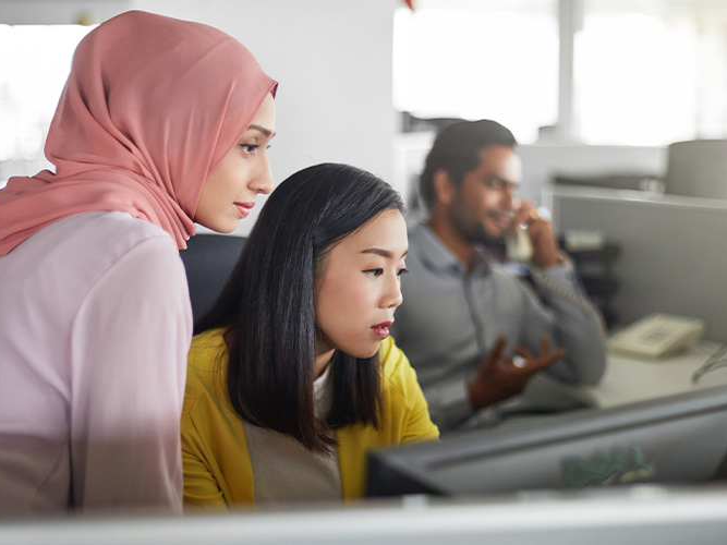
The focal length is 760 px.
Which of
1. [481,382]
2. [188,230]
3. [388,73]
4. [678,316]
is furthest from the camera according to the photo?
[678,316]

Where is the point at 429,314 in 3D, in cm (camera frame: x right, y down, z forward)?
(12, 7, 131)

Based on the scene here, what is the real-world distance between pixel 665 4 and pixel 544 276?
606 mm

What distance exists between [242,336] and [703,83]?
3.66 ft

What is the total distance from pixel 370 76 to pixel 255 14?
0.49 ft

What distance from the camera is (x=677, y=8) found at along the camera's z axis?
1.46 m

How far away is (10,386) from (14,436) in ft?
0.13

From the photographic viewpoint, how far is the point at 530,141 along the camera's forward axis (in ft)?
4.37

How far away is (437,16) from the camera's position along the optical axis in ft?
5.75

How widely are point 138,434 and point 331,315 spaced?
9.1 inches

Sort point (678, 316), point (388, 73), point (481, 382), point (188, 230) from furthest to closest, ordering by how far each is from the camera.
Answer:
point (678, 316) > point (481, 382) > point (388, 73) > point (188, 230)

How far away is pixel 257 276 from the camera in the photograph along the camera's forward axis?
28.8 inches

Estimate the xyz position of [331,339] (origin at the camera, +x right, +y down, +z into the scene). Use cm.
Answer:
(-3, 7, 75)

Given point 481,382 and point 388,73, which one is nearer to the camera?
point 388,73

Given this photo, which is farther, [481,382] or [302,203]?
[481,382]

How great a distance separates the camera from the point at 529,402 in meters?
1.55

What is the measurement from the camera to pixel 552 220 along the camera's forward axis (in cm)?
221

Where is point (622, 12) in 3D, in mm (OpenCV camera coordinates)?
(525, -526, 1521)

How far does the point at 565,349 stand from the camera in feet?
5.16

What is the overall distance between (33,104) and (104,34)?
0.18 meters

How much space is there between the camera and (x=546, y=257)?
5.25 ft

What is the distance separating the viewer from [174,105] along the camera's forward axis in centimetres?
65
